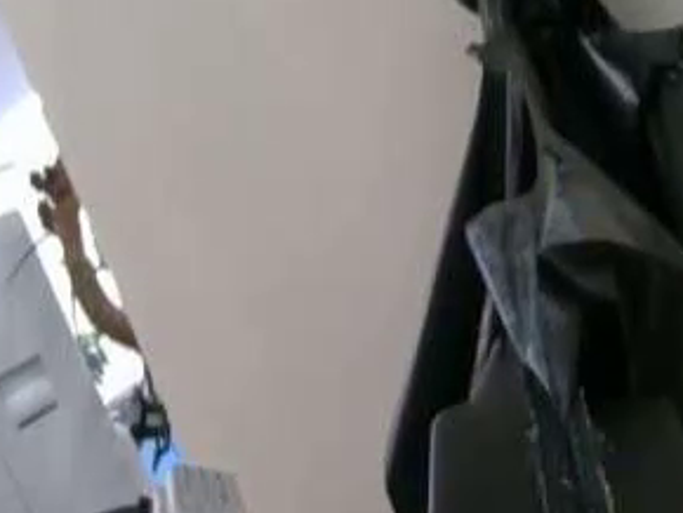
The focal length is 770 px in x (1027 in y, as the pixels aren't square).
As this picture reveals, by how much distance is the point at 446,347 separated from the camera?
34.3 cm

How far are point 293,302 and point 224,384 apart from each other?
0.469 ft

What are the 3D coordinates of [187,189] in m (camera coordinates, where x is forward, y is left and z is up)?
(0.624, 0.117, 0.036)

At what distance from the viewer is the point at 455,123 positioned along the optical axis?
0.399 meters

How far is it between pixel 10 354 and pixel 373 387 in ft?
3.164

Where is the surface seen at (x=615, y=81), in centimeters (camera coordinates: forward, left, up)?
(23.8, -8.7, 4.1)

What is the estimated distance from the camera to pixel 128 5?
0.611 m

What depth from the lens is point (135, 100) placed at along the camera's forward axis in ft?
2.106

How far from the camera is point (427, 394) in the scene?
35.3cm

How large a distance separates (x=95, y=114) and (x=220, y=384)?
0.203 m

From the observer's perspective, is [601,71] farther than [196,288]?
No

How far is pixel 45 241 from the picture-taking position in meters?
1.360

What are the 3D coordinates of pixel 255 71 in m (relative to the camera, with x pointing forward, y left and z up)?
(0.515, 0.052, 0.086)

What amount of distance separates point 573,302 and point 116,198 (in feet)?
2.086

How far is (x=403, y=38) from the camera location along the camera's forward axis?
40.9 cm

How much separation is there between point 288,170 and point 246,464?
0.253 metres

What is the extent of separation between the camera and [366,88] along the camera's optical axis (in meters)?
0.441

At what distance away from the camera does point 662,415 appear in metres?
0.117

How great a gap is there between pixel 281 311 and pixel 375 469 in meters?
0.111
